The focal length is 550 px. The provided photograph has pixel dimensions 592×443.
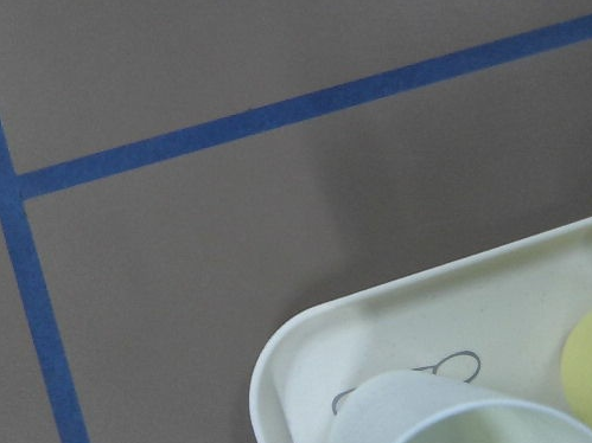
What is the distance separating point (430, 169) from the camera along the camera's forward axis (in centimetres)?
22.0

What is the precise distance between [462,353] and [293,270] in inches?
2.88

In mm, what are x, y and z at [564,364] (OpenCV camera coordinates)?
(104, 55, 212)

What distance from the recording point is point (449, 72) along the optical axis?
0.223m

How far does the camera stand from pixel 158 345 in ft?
0.688

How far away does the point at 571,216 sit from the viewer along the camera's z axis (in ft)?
0.729

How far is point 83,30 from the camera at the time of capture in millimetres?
215

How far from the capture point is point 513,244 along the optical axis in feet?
0.694

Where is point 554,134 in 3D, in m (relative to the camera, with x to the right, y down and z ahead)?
(0.106, -0.036, 0.224)

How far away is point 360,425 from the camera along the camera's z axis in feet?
0.628

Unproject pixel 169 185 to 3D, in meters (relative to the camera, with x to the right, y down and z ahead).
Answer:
(-0.049, -0.014, 0.214)

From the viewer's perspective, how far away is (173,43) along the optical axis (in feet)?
0.712

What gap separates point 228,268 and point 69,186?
6.8 centimetres

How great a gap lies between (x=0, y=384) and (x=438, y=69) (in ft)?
0.682

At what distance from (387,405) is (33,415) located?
0.130 metres

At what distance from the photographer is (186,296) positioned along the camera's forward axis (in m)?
0.211

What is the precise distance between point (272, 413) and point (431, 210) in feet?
0.326

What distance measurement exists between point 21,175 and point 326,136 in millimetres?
118
